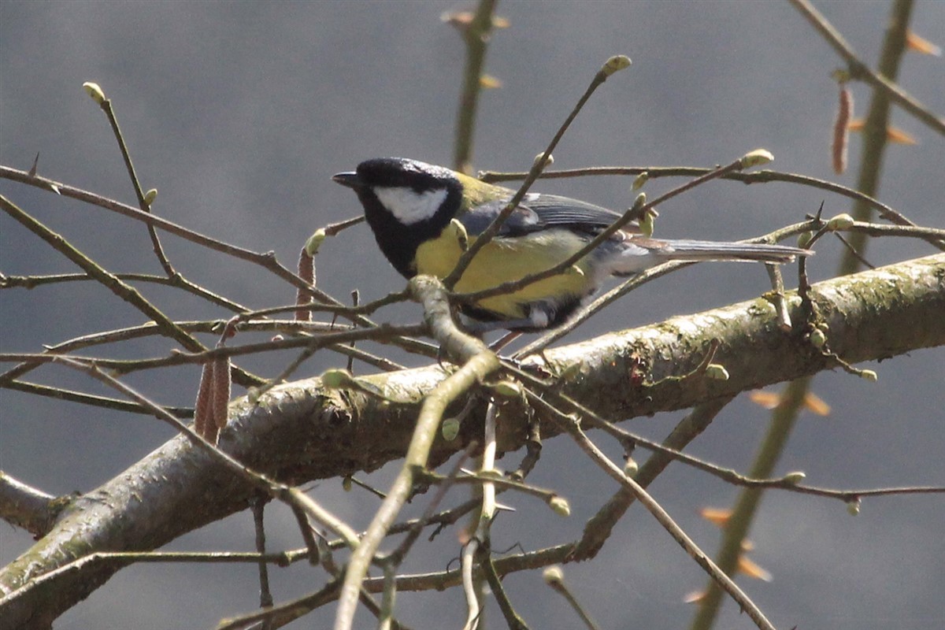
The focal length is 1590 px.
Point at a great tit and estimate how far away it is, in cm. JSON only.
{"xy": [518, 245], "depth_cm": 45.0}
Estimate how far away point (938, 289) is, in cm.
41.4
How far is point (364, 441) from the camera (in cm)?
36.0
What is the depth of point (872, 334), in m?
0.409
